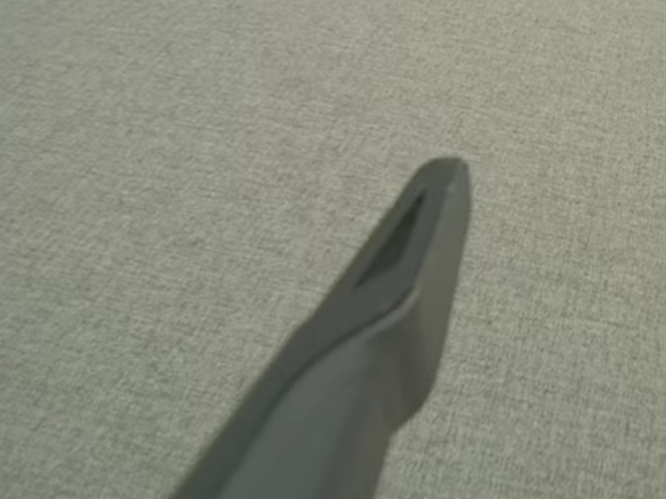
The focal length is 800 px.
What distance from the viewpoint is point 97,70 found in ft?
1.060

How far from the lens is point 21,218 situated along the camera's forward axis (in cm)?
27.3

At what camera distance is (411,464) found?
7.97 inches

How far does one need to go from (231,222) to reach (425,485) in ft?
0.340

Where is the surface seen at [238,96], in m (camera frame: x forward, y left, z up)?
(0.301, 0.033, 0.056)

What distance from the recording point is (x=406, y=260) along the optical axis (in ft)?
0.294

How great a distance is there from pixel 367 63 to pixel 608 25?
0.345ft

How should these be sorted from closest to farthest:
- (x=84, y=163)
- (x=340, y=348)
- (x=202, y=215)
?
(x=340, y=348)
(x=202, y=215)
(x=84, y=163)

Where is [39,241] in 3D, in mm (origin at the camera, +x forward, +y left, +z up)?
(266, 81, 4)

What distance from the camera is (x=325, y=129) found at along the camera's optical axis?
0.284 meters

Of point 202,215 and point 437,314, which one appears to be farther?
point 202,215

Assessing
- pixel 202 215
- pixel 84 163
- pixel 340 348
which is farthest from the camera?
pixel 84 163

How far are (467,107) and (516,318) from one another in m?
0.094

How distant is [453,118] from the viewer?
28.1 centimetres

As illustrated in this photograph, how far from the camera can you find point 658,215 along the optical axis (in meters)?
0.240

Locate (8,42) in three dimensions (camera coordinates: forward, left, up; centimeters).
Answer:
(34.9, 12.2, 8.2)

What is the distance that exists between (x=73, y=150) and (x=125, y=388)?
0.321 ft

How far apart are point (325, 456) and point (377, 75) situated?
9.54 inches

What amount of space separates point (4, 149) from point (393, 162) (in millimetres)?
125

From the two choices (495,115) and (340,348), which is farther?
(495,115)

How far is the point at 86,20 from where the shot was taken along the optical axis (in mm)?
353

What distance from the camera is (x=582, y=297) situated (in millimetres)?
224
